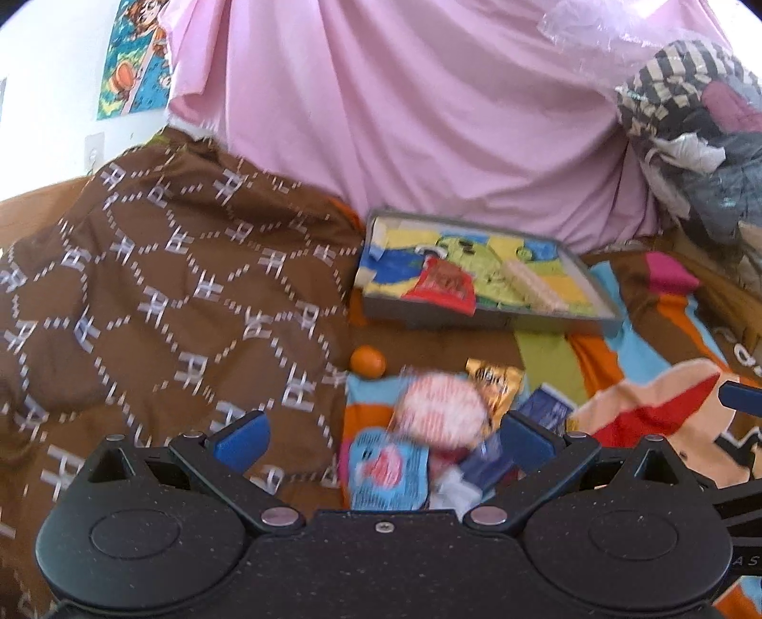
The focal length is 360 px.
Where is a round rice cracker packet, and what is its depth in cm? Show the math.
Pixel: (440, 411)
Edges: (401, 397), (485, 424)
Size in the image = sqrt((485 - 401)^2 + (424 - 397)^2) = 88 px
Actual size: about 7.5 cm
Depth = focal length * actual size / size in the image = 360 * 7.5 / 88 = 30.7 cm
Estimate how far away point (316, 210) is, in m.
0.449
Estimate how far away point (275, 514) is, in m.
0.060
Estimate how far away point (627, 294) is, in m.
0.446
